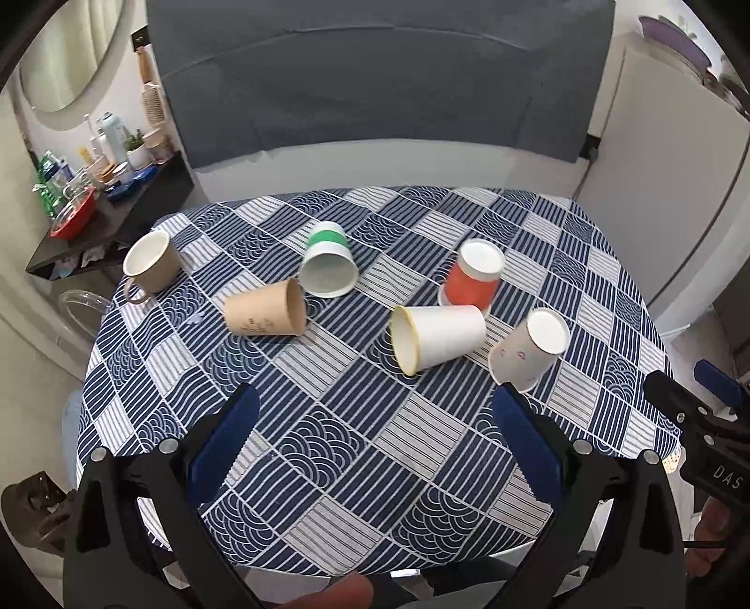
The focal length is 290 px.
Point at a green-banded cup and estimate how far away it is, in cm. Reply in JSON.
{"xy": [328, 267], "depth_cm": 35.2}
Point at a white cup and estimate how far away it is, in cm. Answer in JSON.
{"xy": [435, 337], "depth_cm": 27.3}
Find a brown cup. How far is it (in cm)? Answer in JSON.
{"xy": [265, 312], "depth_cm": 29.6}
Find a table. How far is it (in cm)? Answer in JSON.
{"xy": [356, 530], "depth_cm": 21.7}
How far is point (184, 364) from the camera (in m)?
0.309
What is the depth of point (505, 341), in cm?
29.0
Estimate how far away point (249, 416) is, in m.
0.098
